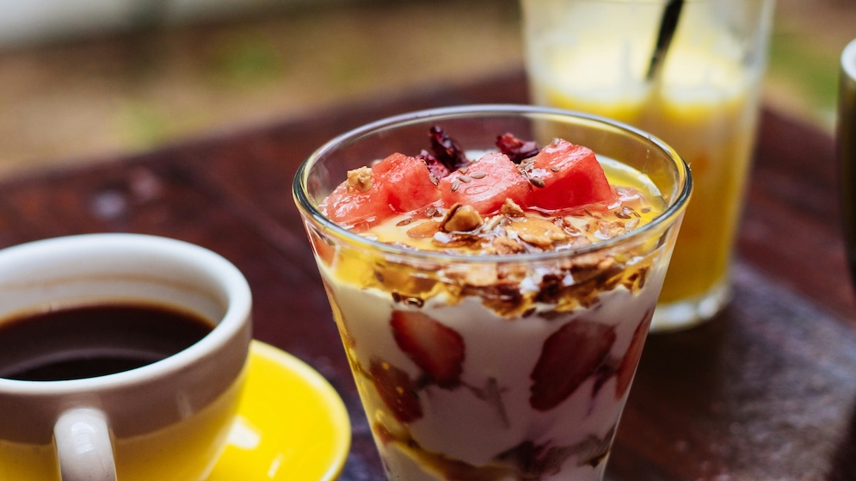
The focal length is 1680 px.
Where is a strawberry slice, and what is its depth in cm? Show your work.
Location: (569, 361)
Edges: (531, 405), (601, 323)
Apparent size = sqrt((601 - 531)^2 + (405 - 323)^2) = 108 px
Actual size ≈ 2.4 cm
Distance = focal length * actual size / apparent size = 1680 * 2.4 / 108 = 37.3 cm
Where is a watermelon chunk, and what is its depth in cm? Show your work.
Location: (383, 194)
Edges: (327, 216), (429, 175)
Apparent size = sqrt((429 - 327)^2 + (216 - 175)^2) = 110 px
Actual size ≈ 2.6 cm
Distance = focal length * actual size / apparent size = 1680 * 2.6 / 110 = 39.7 cm
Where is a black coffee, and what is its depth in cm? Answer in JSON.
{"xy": [81, 341], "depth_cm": 42.5}
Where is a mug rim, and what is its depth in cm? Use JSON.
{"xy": [72, 245], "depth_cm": 43.7}
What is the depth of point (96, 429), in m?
0.37
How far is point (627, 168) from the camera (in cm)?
41.4
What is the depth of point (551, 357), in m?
0.37
